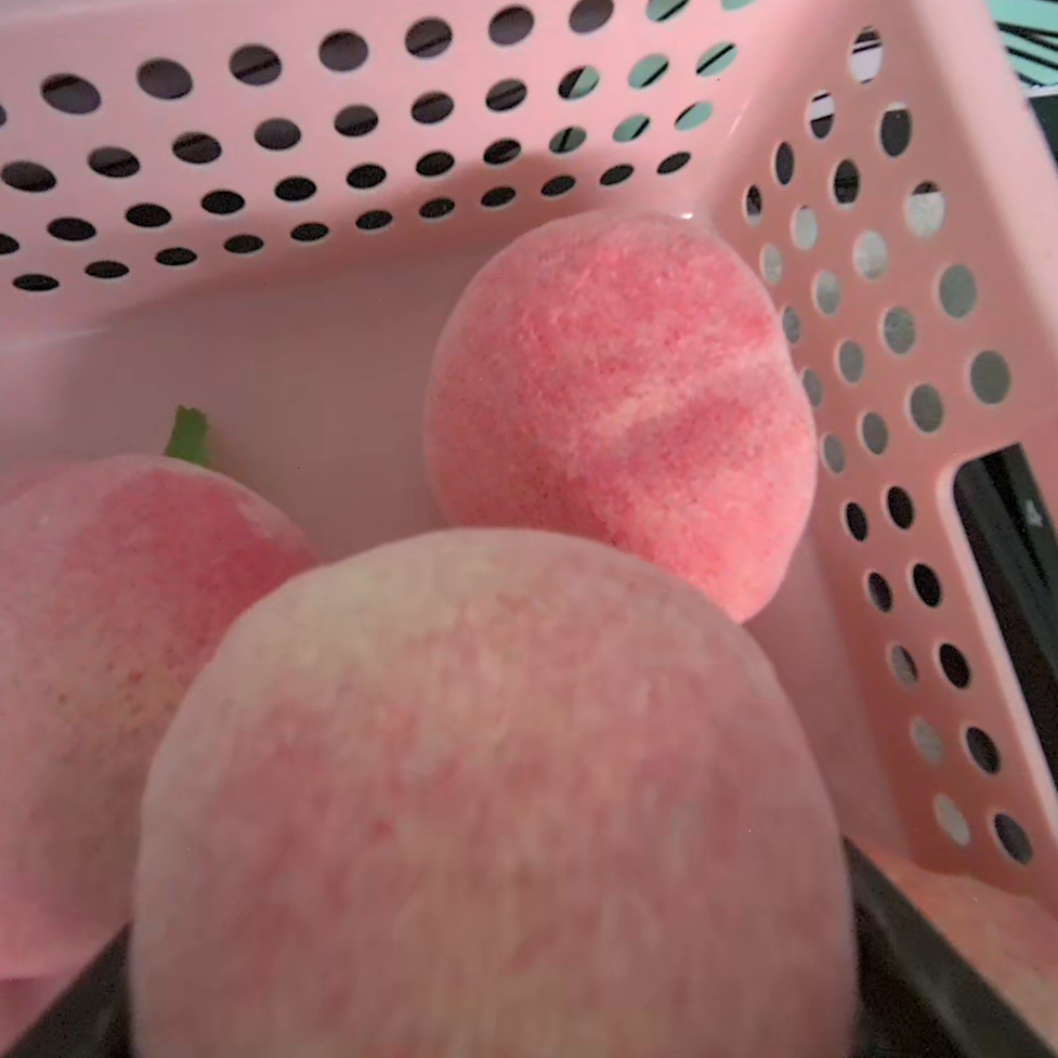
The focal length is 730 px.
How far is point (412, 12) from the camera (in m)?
0.119
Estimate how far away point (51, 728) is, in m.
0.094
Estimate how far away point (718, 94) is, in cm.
15.4
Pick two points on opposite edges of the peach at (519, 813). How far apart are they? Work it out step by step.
Actual size ≈ 6.5 cm
Opposite edges: (143, 813), (830, 813)
Size in pixels = 830 - 143 = 687 px
